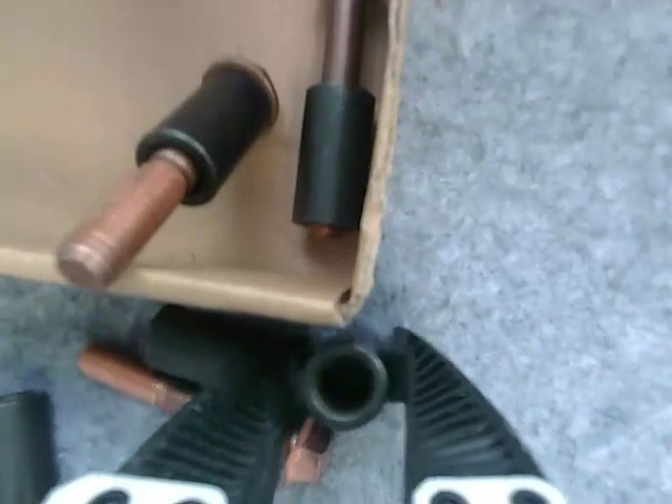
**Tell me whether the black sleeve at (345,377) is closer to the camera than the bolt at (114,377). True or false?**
true

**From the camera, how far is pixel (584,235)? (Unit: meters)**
Around 0.122m.

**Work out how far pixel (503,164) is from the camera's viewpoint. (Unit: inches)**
I'd estimate 4.9in.

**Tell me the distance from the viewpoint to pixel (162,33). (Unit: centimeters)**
I'd estimate 13.9cm.

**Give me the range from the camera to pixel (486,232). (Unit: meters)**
About 0.126m from the camera.

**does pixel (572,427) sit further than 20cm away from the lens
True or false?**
false

